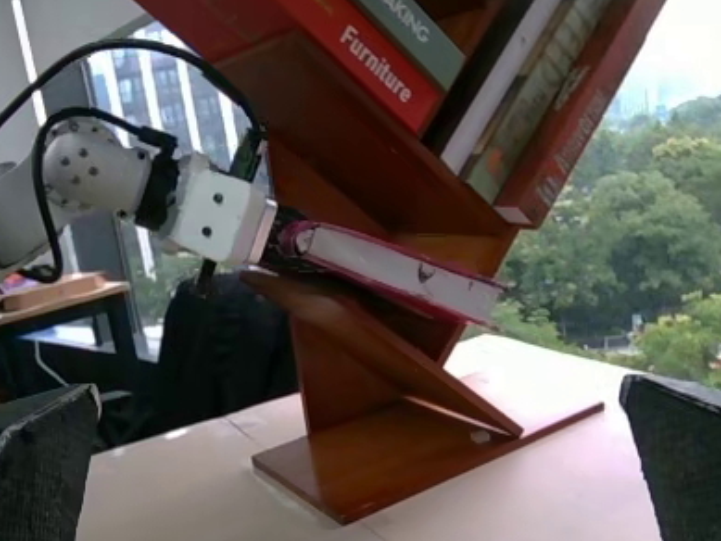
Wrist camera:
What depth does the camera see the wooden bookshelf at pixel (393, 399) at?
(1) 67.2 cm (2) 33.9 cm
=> (1)
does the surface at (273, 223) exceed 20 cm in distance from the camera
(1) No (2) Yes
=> (2)
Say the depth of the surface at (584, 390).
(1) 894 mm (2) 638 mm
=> (2)
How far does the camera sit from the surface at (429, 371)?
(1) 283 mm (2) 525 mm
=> (2)
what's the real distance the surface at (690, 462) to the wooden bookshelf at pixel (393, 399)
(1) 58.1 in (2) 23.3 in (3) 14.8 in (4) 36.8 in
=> (2)
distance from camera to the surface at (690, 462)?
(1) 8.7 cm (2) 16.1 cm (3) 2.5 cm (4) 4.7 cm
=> (1)
